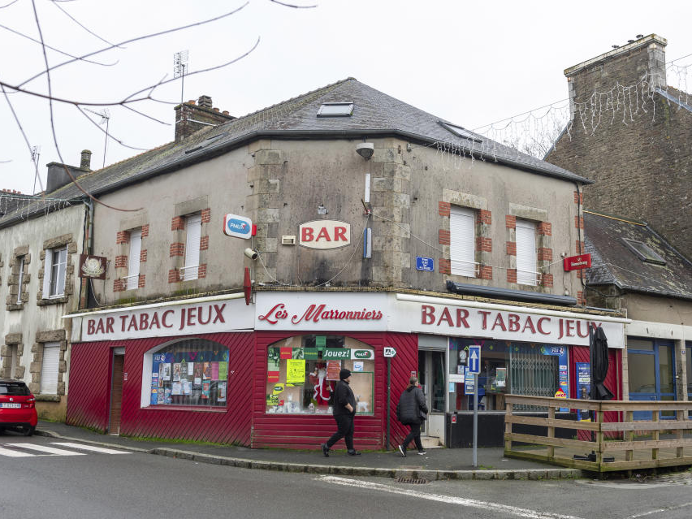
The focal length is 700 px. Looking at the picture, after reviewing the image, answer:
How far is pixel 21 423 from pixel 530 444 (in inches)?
465

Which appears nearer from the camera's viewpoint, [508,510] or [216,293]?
[508,510]

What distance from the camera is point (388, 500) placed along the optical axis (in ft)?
27.7

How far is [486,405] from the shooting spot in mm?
15092

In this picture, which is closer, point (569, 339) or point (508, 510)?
point (508, 510)

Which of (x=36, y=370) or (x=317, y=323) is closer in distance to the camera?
(x=317, y=323)

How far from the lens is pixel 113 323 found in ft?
58.1

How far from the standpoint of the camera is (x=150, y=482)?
9.38 metres

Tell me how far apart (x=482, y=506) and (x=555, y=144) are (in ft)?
64.6

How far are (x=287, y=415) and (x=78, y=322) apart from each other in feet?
27.0

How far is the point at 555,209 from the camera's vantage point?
16.8 meters

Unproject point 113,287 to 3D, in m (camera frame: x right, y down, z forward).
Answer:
(-6.02, 0.71, 18.15)

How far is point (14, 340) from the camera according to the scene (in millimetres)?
21828

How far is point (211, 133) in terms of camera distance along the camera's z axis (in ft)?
67.6

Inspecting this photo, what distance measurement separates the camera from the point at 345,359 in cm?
1382

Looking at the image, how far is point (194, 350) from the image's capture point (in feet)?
51.5

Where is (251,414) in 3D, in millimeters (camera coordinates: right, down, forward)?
(-1868, 3065, 13795)

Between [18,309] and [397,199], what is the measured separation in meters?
13.9

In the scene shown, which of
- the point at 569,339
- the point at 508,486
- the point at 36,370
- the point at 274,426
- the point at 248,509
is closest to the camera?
the point at 248,509

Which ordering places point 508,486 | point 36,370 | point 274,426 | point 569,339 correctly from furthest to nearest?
point 36,370, point 569,339, point 274,426, point 508,486

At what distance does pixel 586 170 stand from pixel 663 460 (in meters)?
14.5

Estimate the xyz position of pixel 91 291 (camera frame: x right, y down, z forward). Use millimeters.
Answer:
(-6875, 877, 18954)

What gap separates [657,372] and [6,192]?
1008 inches
